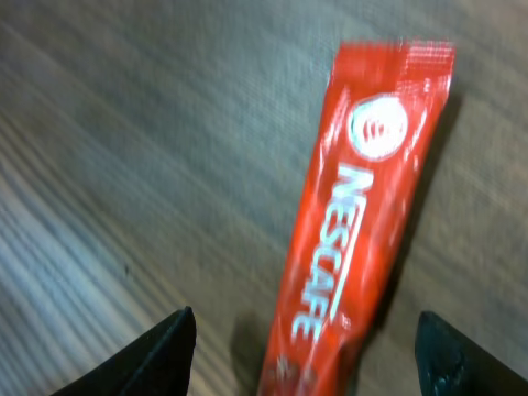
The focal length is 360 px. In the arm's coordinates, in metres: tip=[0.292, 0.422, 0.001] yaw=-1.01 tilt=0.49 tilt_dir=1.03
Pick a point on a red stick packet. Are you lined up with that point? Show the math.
Red stick packet: pixel (391, 77)
Going straight down, the gripper lands at: (305, 327)
Error right in the image: about 0.022 m
Error up in the image: about 0.067 m
Image right, in the arm's axes = (cos(yaw), sin(yaw)) = (cos(-1.01), sin(-1.01)) = (0.532, -0.847)
Image up, in the arm's axes = (-sin(yaw), cos(yaw)) = (0.847, 0.532)
Move = error right * image right + error up * image up = 0.022 * (0.532, -0.847) + 0.067 * (0.847, 0.532) = (0.068, 0.017) m
New position = tip + move = (0.292, 0.422) + (0.068, 0.017) = (0.360, 0.439) m
Distance to move = sqrt(0.068^2 + 0.017^2) = 0.070 m
Lined up (within 0.02 m)? 0.070 >= 0.02, so no
